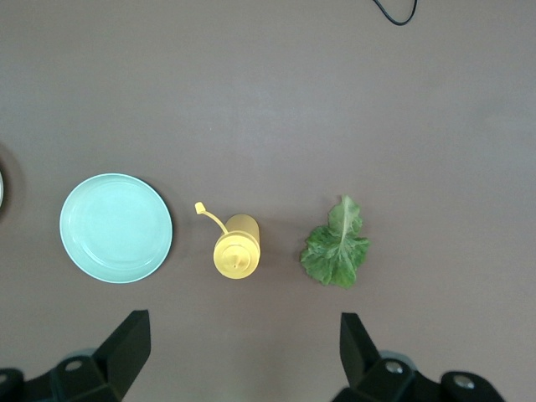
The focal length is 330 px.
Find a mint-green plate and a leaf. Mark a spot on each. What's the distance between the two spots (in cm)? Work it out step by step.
Mint-green plate: pixel (115, 230), depth ≈ 58.7 cm
Leaf: pixel (332, 257), depth ≈ 57.6 cm
Gap across the image ≈ 39.3 cm
Depth gap = 58.7 - 57.6 = 1.1 cm
Straight-line distance = sqrt(gap across the image^2 + depth gap^2) = sqrt(39.3^2 + 1.1^2) = 39.3 cm
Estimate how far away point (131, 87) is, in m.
0.561
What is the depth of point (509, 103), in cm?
56.5
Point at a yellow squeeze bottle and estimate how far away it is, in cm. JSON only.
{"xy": [237, 250], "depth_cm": 42.5}
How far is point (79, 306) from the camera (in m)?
0.615
